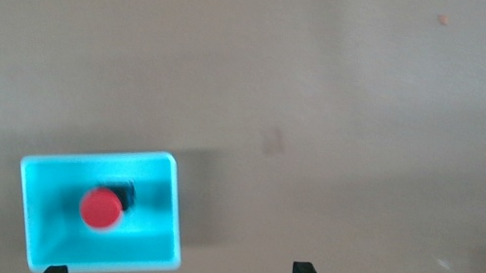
Input: Would a 3 in slot accommodate the red button seen at (101, 208) widthwise? (Y/N)
Output: Y.
Input: Work out how far the red button seen at (101, 208) is from the camera's viewpoint.
Output: 13.6 in.
Input: Please tell me the depth of the cyan box seen at (143, 240) as seen from the camera.
Output: 16.2 in.
Input: What is the true 3D distance from the cyan box seen at (143, 240) to the red button seen at (101, 208)?
Output: 3.4 in.
